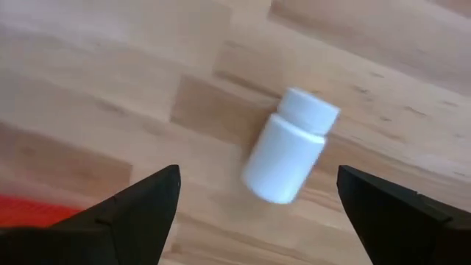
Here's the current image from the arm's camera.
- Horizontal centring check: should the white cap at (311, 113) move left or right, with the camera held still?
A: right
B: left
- B
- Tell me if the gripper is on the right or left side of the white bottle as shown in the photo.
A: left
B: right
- A
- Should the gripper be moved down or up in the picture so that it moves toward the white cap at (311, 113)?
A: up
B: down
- A
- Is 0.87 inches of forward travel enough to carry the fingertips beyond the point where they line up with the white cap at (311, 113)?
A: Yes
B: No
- B
